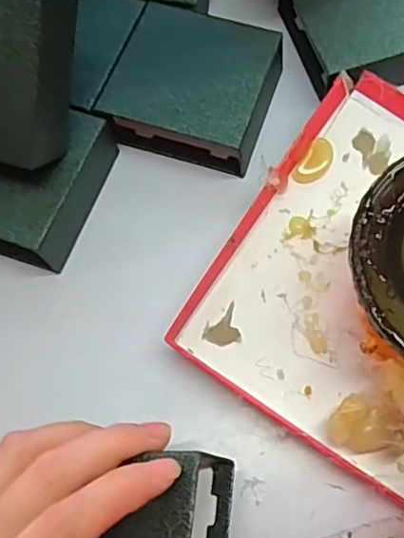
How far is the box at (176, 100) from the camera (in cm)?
37.9
